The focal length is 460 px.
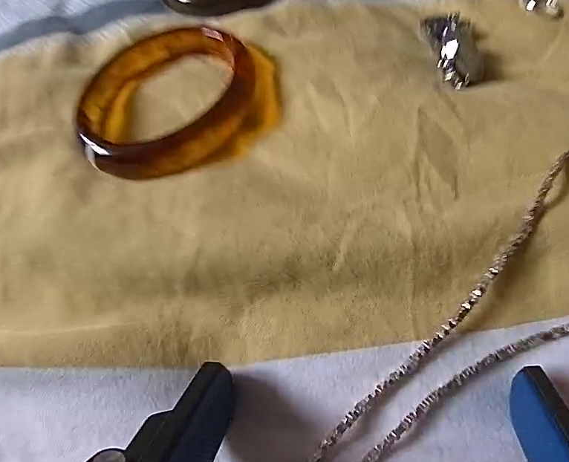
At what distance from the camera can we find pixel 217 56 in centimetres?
17.9

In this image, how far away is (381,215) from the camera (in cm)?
12.9

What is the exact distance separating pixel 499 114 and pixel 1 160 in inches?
7.76

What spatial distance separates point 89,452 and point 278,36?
6.56 inches

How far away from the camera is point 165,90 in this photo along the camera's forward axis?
0.569ft

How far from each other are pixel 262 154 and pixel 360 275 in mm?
53

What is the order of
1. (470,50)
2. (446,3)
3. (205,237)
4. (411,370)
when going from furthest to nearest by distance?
(446,3) → (470,50) → (205,237) → (411,370)

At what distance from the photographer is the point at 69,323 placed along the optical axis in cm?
13.0

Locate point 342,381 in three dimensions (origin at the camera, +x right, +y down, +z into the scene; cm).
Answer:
(1.4, 3.8, 11.0)

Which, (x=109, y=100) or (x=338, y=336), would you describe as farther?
(x=109, y=100)

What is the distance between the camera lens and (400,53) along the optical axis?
0.165 metres

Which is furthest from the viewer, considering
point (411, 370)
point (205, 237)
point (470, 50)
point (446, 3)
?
point (446, 3)

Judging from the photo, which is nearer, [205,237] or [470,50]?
[205,237]

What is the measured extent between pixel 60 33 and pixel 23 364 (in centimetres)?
17.4

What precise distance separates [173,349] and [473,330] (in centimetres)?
8.1

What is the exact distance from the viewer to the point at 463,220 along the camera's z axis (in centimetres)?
12.2

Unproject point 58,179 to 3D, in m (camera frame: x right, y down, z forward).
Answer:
(-0.086, -0.020, 0.157)

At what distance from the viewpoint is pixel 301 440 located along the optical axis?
0.105m

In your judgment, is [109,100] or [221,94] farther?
[109,100]

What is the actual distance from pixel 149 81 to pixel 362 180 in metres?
0.103

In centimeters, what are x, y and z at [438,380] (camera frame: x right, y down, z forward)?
(3.8, 3.8, 10.6)

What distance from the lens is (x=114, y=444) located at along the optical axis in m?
0.109

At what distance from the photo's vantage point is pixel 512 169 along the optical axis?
0.416ft
